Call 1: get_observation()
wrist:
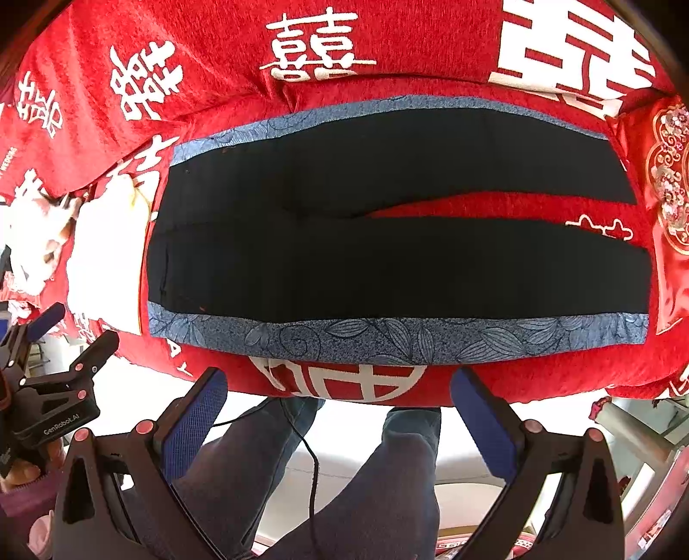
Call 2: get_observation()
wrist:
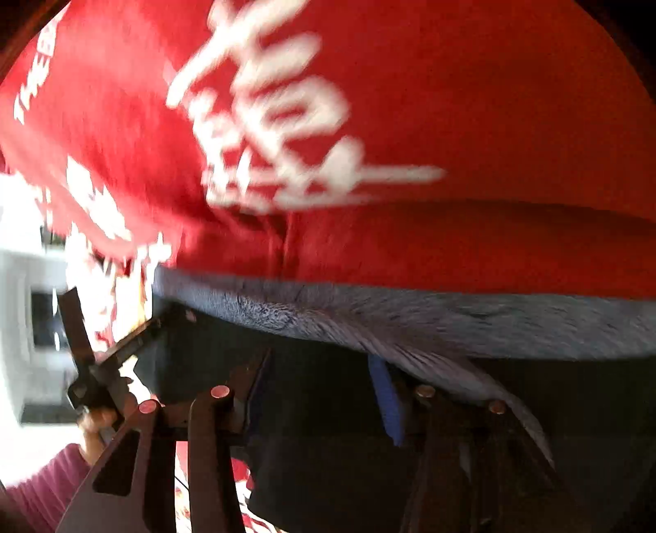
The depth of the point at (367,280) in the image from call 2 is 0.14 meters.
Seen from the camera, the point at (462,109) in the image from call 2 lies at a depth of 0.06 meters.
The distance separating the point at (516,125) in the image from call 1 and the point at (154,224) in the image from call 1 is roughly 0.61 meters.
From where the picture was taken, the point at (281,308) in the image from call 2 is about 0.16 meters away.
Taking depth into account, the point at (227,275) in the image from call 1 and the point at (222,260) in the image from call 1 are 0.02 meters apart.
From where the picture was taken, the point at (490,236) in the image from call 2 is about 0.10 meters away.
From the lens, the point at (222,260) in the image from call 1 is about 0.33 meters away.
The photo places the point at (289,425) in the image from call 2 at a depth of 0.15 meters.
